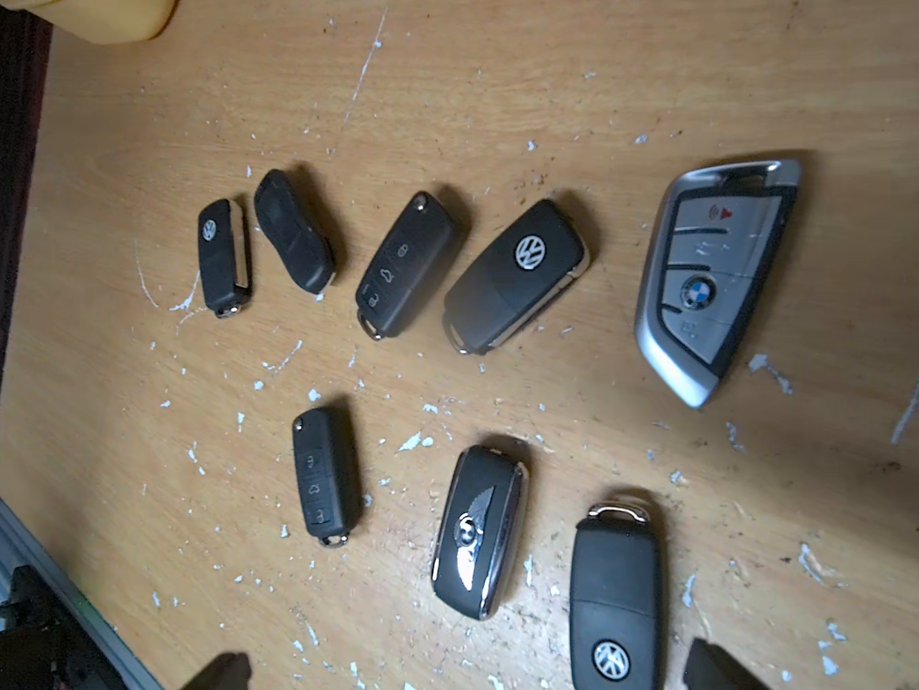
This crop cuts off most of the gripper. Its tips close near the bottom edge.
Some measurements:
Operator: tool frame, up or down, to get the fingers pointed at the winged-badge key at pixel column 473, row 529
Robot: Down
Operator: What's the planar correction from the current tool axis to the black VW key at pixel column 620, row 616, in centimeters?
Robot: Right 5.7 cm / down 4.6 cm
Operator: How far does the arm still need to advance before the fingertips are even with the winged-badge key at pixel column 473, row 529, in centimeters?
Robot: 8.9 cm
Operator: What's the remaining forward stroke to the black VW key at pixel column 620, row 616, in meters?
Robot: 0.054 m
